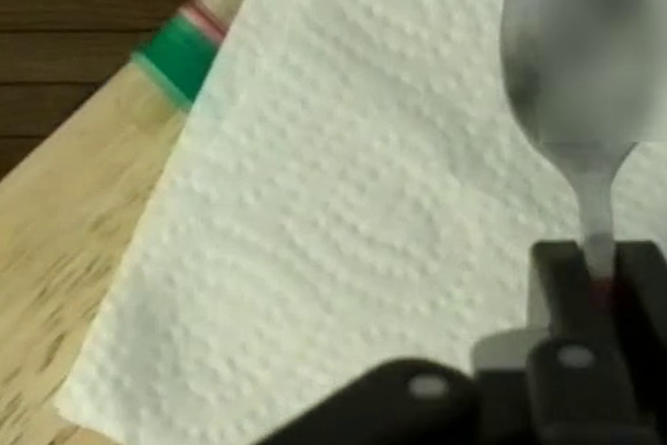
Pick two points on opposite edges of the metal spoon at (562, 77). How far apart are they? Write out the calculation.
Physical span: about 2.5 cm
Endpoints: (504, 77), (656, 77)
Span in the image = 656 - 504 = 152 px
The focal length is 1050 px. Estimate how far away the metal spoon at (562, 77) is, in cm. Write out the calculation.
Depth = focal length * physical span / span in the image = 1050 * 2.5 / 152 = 17.3 cm
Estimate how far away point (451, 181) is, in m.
0.199
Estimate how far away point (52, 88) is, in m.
1.055
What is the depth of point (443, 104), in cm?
20.0
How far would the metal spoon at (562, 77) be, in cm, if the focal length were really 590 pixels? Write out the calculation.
Depth = focal length * physical span / span in the image = 590 * 2.5 / 152 = 9.7 cm
